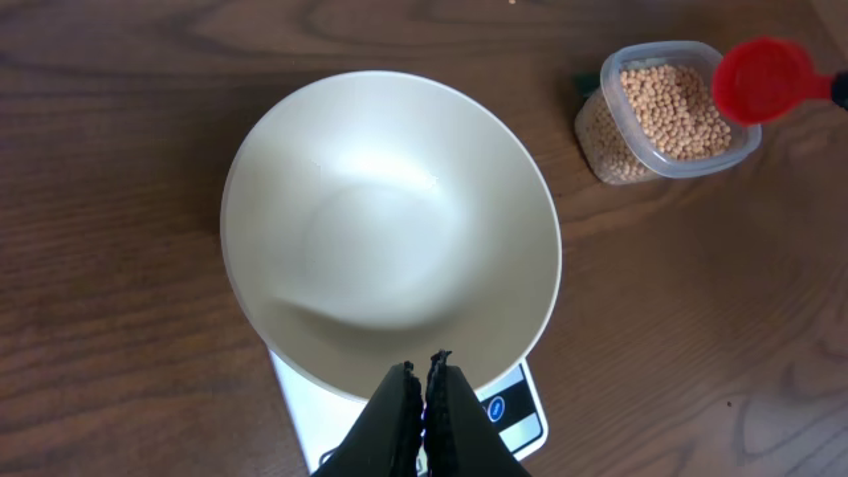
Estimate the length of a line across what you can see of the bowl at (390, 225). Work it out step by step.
Actual size ≈ 16.6 cm
Opposite edges: (222, 249), (555, 216)
Apparent size = √((555 - 222)² + (249 - 216)²) = 335 px
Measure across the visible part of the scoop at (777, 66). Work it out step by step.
Actual size ≈ 5.7 cm
Opposite edges: (772, 37), (785, 113)
Apparent size = √((785 - 772)² + (113 - 37)²) = 77 px
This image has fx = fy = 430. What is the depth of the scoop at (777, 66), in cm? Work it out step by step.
Distance from the camera = focal length · actual size / apparent size = 430 · 5.7 / 77 = 31.8 cm
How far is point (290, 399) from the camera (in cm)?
23.9
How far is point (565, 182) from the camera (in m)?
0.383
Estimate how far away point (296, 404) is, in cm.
23.8
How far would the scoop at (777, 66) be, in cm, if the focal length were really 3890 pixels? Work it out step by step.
Distance from the camera = focal length · actual size / apparent size = 3890 · 5.7 / 77 = 288.0 cm
